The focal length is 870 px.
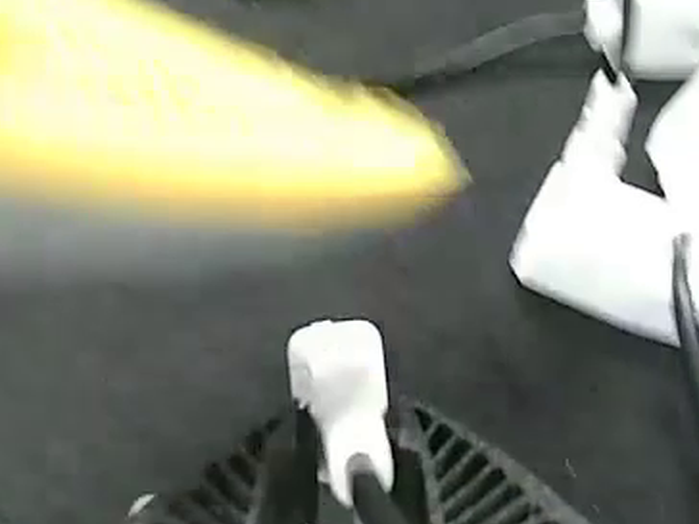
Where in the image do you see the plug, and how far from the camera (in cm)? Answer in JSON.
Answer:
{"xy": [340, 379], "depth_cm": 13.0}

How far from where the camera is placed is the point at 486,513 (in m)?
0.10

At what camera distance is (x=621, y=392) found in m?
0.21

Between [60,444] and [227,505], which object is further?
[60,444]

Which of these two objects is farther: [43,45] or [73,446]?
[73,446]

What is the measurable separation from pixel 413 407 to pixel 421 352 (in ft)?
0.30

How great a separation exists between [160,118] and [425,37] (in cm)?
21.6

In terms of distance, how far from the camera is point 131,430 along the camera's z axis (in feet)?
0.66

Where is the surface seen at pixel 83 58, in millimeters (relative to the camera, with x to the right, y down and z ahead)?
(-23, -17, 76)

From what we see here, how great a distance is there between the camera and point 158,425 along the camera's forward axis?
20.3 centimetres

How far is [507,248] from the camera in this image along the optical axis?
0.23 metres

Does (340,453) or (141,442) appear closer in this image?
(340,453)

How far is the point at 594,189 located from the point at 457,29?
9.4 centimetres

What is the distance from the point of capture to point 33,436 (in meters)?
0.20

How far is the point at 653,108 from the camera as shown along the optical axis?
26.7 centimetres

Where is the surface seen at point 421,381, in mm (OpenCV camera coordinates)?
(18, 29, 211)

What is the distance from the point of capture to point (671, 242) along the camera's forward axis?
21.0 centimetres

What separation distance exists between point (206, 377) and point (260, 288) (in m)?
0.03
